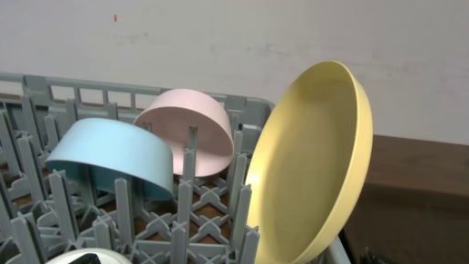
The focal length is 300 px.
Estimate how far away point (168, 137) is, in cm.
38.7
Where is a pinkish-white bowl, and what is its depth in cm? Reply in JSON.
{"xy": [183, 109], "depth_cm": 31.5}
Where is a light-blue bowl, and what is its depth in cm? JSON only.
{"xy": [106, 145], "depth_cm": 23.9}
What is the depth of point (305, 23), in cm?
52.4
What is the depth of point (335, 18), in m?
0.520
